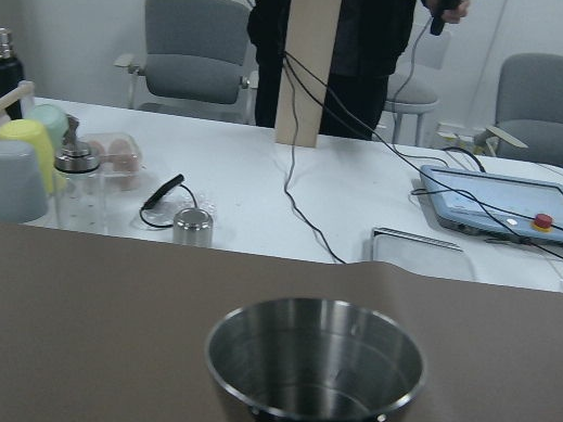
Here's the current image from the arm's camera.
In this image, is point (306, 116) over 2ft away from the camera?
Yes
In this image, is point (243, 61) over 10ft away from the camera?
No
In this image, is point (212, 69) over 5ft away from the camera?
Yes
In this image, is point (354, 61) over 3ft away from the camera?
Yes
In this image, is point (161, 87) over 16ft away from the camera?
No
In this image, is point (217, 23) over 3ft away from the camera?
Yes
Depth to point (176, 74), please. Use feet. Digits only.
7.0
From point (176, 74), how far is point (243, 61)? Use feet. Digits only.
1.0
